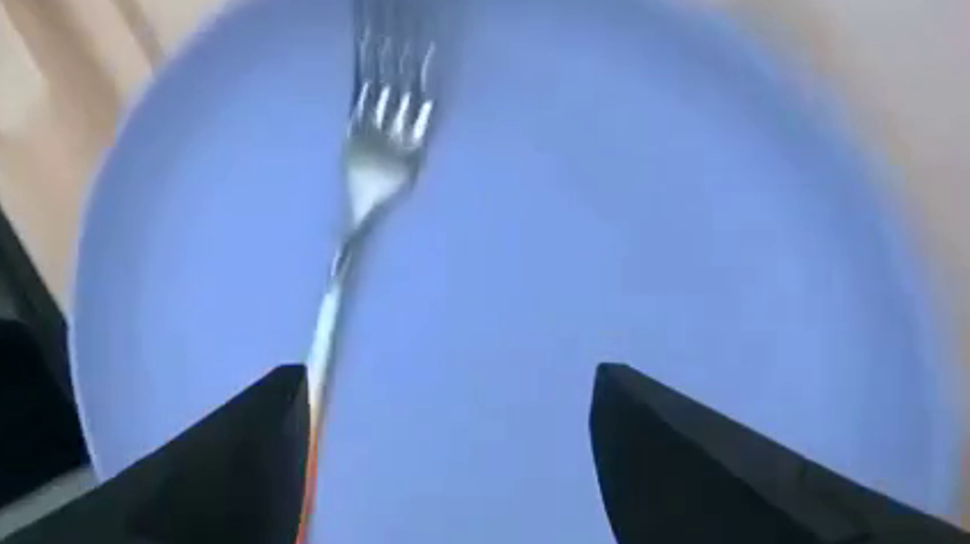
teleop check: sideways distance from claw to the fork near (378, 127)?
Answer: left 1.2 centimetres
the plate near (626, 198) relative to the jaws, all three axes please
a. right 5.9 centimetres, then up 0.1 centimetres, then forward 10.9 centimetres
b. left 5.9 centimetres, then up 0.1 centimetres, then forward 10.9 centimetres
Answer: a
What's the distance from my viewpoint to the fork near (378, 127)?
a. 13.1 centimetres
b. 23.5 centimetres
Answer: b
